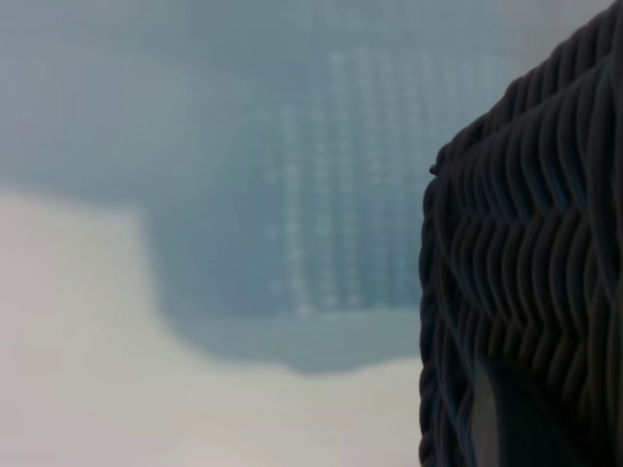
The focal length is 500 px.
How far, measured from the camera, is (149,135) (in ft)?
0.632

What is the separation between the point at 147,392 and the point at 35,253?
0.066 m

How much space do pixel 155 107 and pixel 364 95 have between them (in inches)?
3.53

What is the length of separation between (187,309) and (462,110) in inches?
6.17

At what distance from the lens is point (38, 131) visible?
0.178 m

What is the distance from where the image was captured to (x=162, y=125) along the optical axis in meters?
0.194

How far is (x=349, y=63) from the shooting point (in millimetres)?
222

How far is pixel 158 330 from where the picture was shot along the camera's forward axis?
19.3 centimetres

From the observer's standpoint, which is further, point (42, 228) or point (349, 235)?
point (349, 235)

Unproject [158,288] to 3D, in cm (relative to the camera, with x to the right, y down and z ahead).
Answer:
(-6.1, 2.6, 19.3)

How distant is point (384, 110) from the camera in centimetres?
22.8

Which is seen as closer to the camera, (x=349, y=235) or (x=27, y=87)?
(x=27, y=87)

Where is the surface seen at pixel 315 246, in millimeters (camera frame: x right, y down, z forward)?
(-1, 11, 217)

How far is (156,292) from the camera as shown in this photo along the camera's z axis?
193 mm

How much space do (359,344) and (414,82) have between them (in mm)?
123

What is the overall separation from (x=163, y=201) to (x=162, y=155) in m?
0.018

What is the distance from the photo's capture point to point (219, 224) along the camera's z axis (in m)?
0.202

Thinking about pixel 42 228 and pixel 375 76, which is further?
pixel 375 76

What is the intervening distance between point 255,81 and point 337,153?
0.046 metres

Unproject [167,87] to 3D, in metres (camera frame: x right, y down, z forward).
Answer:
(-0.058, -0.052, 0.195)

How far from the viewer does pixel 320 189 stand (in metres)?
0.218
